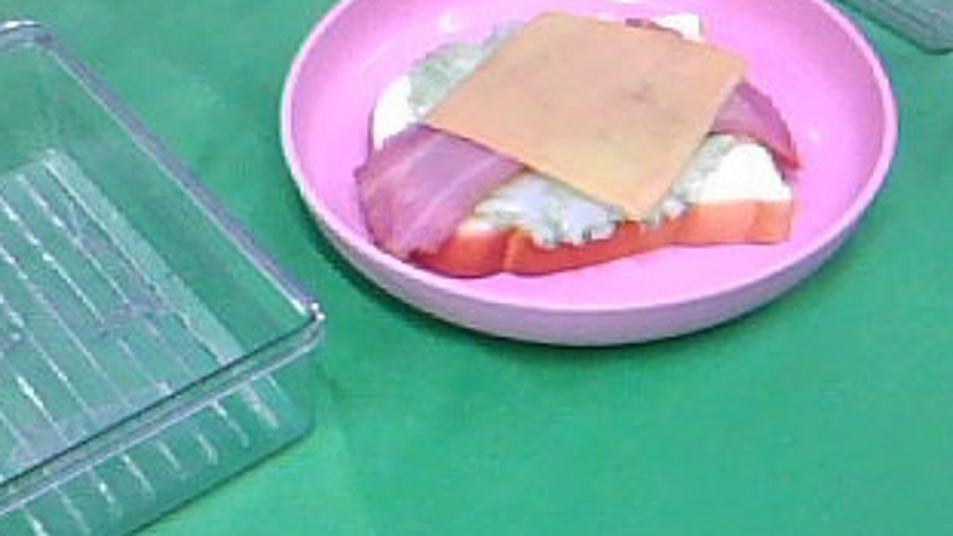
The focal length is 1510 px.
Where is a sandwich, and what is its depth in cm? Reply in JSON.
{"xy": [550, 145], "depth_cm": 50.4}
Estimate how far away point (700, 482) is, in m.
0.454
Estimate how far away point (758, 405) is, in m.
0.473
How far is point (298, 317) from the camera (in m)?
0.442
